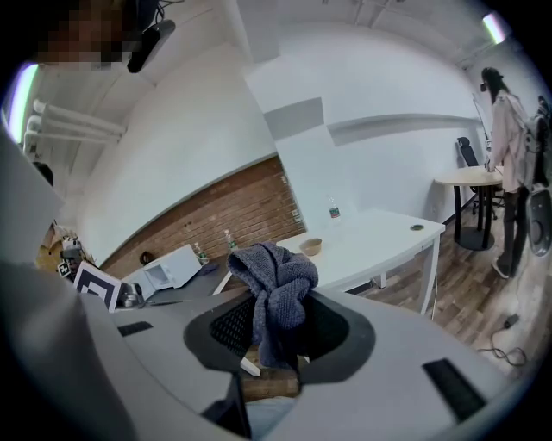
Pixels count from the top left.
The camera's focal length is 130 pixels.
Depth estimate for the table at (x=380, y=237), please. Measure in centimeters. 48.3 centimeters
Does the grey-blue knitted cloth at (x=278, y=279) fall at a range of less than 20 centimeters from the camera? yes
i need the depth for point (x=293, y=99)
Measure in centimeters. 66.3 centimeters
What's the range from the camera to point (x=374, y=232)? Measure in centimeters. 53.6 centimeters
